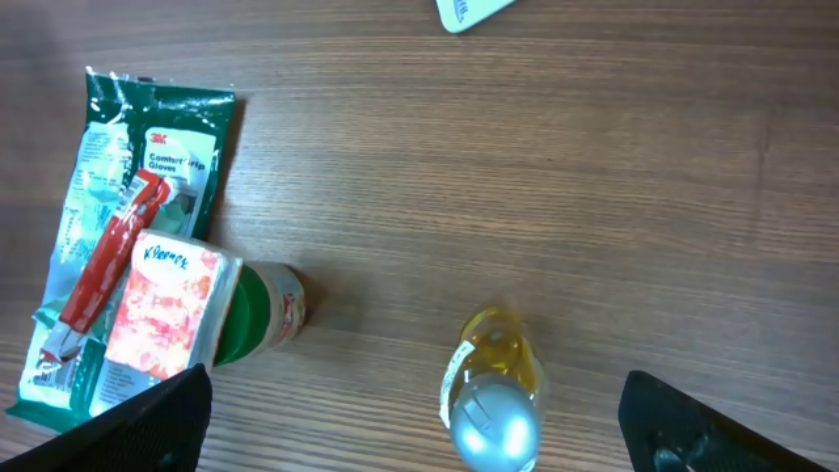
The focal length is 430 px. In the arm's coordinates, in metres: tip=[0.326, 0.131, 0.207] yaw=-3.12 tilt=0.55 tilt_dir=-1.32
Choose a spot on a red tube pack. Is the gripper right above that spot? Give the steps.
Red tube pack: pixel (144, 196)
Going straight down, the gripper lands at: (457, 314)
Error right in the picture ≈ -0.224 m
Error up in the picture ≈ 0.085 m
Picture right, in the arm's axes = (cos(yaw), sin(yaw)) = (cos(-3.12), sin(-3.12)) = (-1.000, -0.022)
Picture up, in the arm's axes = (-sin(yaw), cos(yaw)) = (0.022, -1.000)
Move = error right * picture right + error up * picture up = -0.224 * (-1.000, -0.022) + 0.085 * (0.022, -1.000) = (0.226, -0.080) m
Goal = tip + move = (0.326, 0.131) + (0.226, -0.080) = (0.552, 0.051) m
Length of the move = sqrt(0.226^2 + (-0.080)^2) = 0.240 m
Lined up (within 0.02 m)? 0.240 >= 0.02, so no
